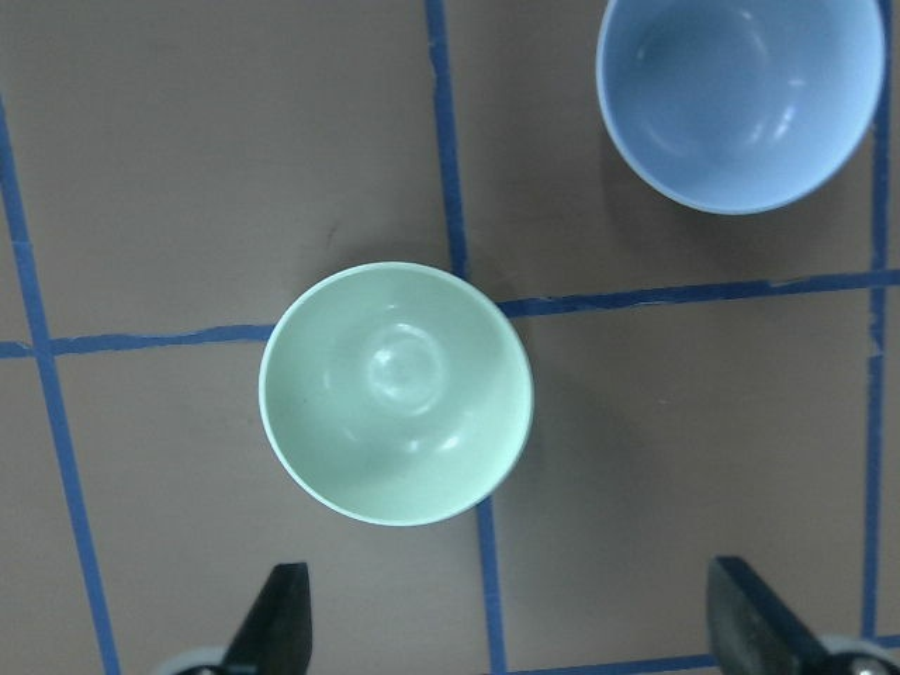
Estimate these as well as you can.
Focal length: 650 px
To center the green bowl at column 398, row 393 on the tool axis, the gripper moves 46 millimeters to the left and 3 millimeters up.
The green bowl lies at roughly 371 millimeters from the camera.
